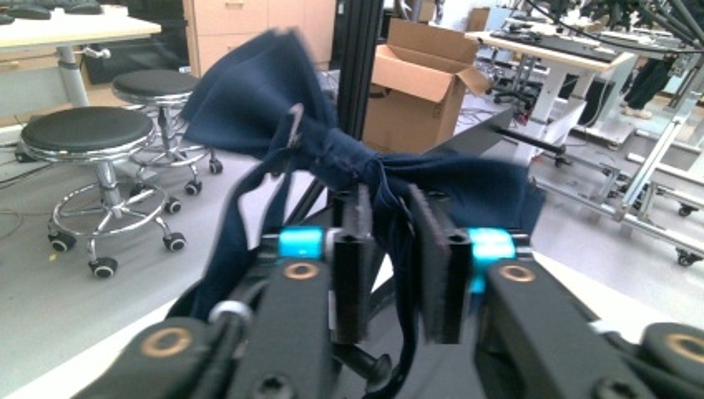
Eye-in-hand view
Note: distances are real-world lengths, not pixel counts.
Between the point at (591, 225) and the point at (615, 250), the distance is 0.6 feet.
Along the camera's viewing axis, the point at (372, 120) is 6.6 feet out.
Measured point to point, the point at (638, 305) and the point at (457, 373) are 0.9 feet apart.
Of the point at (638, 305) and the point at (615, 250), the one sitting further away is the point at (615, 250).
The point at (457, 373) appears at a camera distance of 0.9 feet.
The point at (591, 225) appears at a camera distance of 5.6 feet.
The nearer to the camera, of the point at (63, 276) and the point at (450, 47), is the point at (63, 276).
